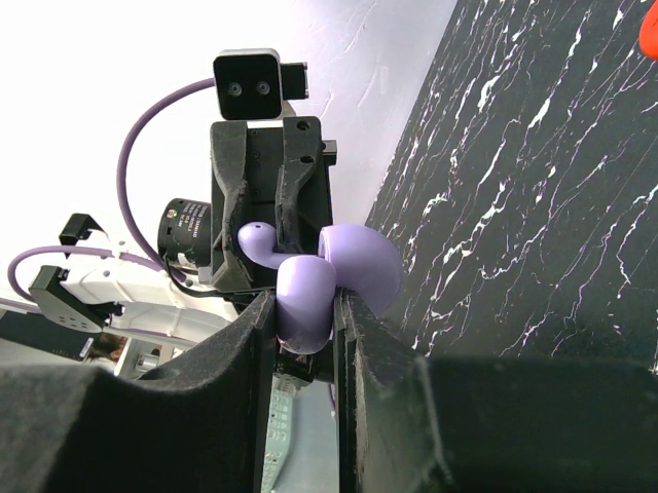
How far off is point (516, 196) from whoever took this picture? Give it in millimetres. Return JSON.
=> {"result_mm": 349}
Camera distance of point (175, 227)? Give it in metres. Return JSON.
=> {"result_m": 0.302}
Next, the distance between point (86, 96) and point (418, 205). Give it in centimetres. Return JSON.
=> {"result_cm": 59.7}
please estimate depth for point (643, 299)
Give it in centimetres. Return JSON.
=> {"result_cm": 21.5}
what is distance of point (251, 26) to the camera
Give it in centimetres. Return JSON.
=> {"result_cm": 66.8}
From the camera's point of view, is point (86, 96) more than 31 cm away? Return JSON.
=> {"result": true}
